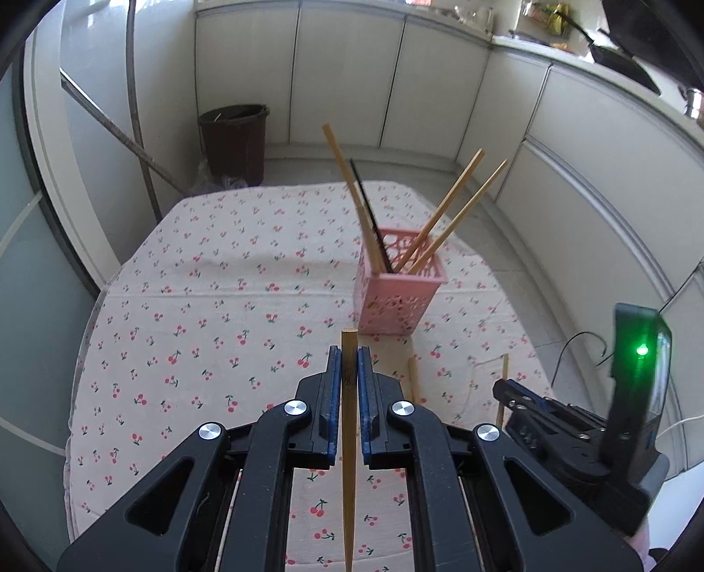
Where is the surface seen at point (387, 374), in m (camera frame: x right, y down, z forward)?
(0.039, 0.097, 0.287)

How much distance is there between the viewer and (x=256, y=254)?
1.195ft

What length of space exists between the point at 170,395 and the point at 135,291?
173 mm

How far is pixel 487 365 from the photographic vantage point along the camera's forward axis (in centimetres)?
30.7

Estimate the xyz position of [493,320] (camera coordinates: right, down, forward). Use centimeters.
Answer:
(20.4, 4.9, 35.5)

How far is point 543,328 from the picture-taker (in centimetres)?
70.5

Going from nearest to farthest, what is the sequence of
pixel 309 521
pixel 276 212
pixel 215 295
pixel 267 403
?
pixel 309 521
pixel 267 403
pixel 215 295
pixel 276 212

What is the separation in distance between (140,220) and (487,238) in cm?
117.1

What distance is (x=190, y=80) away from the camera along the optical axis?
2.255ft

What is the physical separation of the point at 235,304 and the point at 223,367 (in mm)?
85

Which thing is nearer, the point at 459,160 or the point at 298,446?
the point at 298,446

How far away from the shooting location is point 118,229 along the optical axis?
0.473 meters

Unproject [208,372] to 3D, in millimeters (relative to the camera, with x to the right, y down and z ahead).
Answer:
(-155, 93, 255)

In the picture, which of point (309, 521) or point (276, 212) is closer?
point (309, 521)

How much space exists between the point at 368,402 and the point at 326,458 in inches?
0.93

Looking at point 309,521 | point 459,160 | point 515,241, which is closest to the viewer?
point 309,521

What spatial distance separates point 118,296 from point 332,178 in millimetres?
945

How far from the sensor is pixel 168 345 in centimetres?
26.4

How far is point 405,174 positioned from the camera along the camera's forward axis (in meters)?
1.189

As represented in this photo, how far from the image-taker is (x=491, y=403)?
0.897ft

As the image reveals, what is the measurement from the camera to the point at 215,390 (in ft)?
0.801

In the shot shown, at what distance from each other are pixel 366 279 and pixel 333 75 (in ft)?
3.354

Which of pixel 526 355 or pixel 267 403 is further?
pixel 526 355
